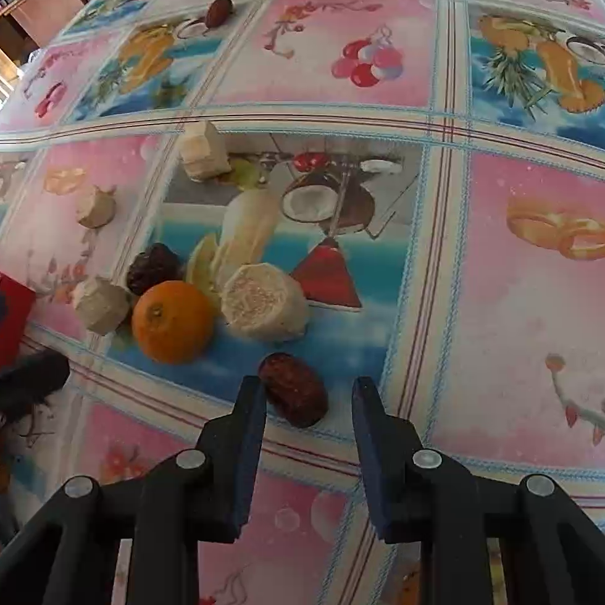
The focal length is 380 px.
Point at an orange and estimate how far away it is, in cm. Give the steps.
Location: (173, 318)
Edges: (143, 293), (202, 351)
Size in pixels = √((202 − 143)² + (351 − 293)²) = 83 px
True size ≈ 3.1 cm
Distance = focal length × true size ÷ size in pixels = 380 × 3.1 ÷ 83 = 14.2 cm
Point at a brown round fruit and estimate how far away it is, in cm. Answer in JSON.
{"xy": [221, 8], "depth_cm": 22.7}
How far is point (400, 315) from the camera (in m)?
0.138
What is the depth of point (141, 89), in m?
0.226
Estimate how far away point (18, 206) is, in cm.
22.2
